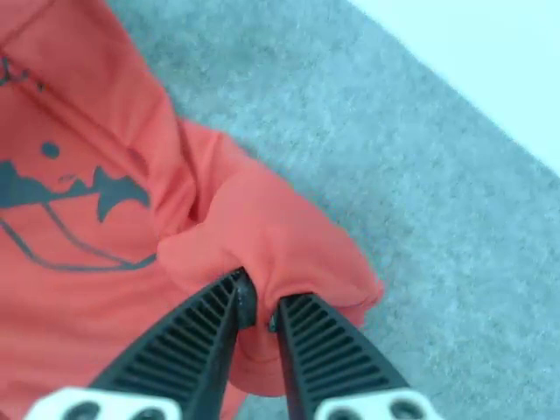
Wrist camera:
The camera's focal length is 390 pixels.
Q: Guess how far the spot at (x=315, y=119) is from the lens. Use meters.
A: 0.288 meters.
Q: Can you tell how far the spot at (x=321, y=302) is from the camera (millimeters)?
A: 113 millimeters.
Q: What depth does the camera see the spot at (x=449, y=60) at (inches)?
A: 13.3 inches.
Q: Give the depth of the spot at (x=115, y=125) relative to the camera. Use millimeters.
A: 207 millimeters.
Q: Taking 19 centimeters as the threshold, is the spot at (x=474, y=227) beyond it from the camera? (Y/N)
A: Y.
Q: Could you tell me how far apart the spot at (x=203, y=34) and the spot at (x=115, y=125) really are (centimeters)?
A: 10.2 centimeters.
